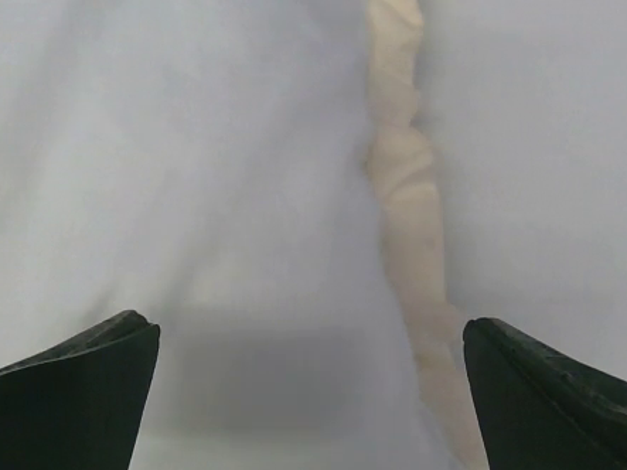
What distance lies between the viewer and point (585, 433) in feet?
0.272

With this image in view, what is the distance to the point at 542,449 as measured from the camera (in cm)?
9.8

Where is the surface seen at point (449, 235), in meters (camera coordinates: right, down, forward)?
(0.096, 0.001, 0.395)

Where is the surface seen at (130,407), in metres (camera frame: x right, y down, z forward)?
(-0.043, 0.041, 0.130)

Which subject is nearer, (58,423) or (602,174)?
(58,423)

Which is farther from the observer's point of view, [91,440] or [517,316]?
[517,316]

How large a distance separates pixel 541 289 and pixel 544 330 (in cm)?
3.0

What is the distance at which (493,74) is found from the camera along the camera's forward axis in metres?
0.405

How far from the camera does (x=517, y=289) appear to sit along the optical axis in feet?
1.302

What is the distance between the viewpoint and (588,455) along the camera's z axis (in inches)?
3.22

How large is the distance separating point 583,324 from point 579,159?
121 mm

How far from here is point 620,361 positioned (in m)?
0.401

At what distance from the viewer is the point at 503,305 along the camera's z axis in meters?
0.395

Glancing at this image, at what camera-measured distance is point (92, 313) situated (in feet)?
0.871

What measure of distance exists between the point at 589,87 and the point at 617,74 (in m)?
0.025

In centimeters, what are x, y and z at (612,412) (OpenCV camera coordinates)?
(4.3, 2.6, 7.9)

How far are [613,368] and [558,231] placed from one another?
0.357 feet

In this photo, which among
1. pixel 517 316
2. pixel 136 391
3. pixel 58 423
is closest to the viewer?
pixel 58 423

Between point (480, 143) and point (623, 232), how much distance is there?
0.415ft

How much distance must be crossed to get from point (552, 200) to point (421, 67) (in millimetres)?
136

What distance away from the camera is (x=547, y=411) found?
0.317 feet

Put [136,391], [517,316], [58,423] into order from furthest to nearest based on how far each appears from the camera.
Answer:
[517,316], [136,391], [58,423]

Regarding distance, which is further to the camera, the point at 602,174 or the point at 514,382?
the point at 602,174
